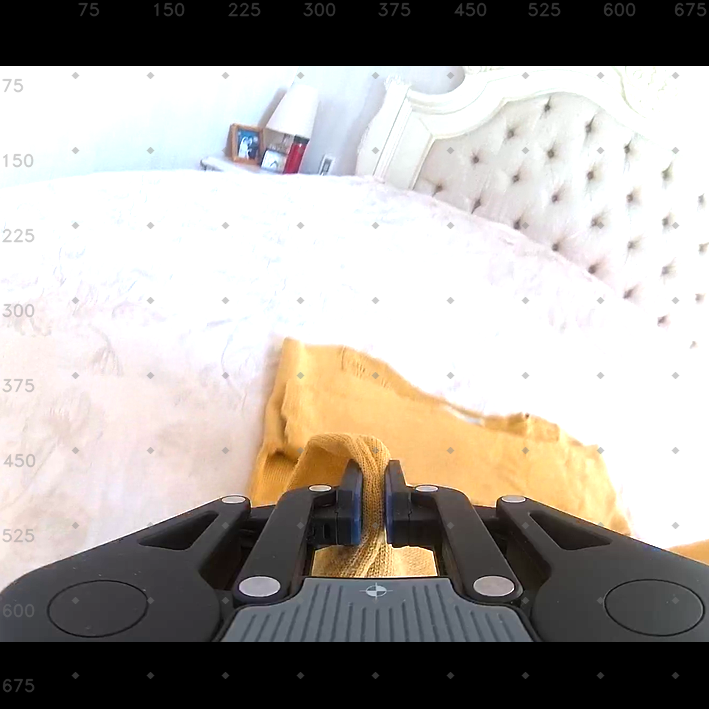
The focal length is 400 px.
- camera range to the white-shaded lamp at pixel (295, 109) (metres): 1.41
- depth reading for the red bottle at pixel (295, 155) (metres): 1.36
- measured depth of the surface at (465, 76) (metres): 1.16
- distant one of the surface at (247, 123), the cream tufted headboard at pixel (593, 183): surface at (247, 123)
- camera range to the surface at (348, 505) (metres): 0.10
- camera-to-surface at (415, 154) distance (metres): 1.35
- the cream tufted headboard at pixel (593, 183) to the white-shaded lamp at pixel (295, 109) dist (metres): 1.18
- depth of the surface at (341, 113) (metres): 1.49
